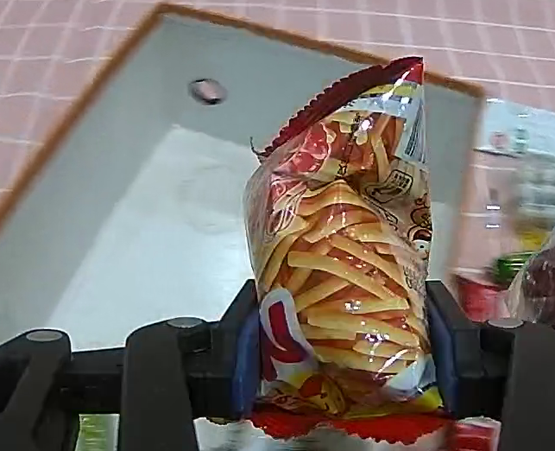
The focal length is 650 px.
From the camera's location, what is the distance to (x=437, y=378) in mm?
112

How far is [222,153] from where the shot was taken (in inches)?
18.08

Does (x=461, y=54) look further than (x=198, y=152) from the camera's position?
Yes

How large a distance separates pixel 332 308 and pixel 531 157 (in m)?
0.40

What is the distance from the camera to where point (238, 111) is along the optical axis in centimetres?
43.8

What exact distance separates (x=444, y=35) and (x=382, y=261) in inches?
18.94

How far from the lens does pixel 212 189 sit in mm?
441

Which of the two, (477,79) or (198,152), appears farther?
(477,79)

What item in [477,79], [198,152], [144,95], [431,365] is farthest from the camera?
[477,79]

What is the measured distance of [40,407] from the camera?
0.08 meters

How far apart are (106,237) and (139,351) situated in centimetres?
33.0

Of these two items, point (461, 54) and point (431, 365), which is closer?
point (431, 365)

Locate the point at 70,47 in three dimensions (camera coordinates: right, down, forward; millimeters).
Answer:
(-181, -148, 519)

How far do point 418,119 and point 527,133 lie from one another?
1.251ft

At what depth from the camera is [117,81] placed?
0.37 meters

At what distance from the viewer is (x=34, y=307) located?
35.0cm

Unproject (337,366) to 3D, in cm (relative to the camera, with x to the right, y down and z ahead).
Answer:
(1.0, 2.6, 11.6)

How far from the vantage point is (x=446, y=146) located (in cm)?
39.2

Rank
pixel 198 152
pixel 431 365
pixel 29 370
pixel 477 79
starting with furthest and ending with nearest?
pixel 477 79
pixel 198 152
pixel 431 365
pixel 29 370

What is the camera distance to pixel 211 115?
44.9 cm

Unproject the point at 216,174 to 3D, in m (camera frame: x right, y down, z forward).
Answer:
(-0.043, -0.035, 0.449)

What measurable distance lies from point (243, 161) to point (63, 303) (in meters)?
0.16

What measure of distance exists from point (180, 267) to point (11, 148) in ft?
0.55
